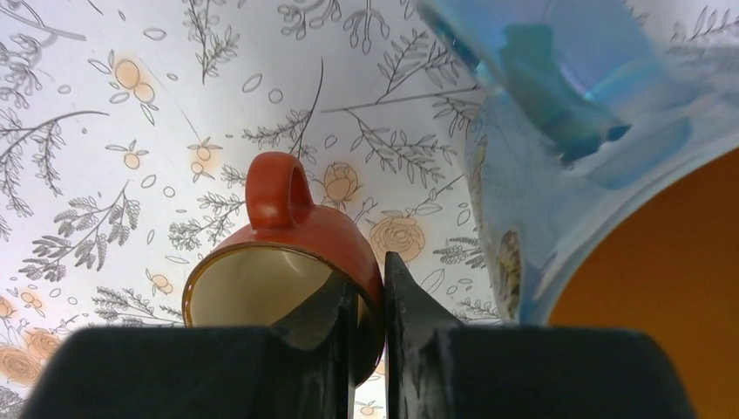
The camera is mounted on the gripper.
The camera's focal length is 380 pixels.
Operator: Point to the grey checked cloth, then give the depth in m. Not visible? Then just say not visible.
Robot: not visible
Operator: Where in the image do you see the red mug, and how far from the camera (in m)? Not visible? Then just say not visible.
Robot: column 291, row 235, 0.110 metres
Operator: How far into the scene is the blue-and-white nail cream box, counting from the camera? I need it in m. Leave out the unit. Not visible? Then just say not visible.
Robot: not visible
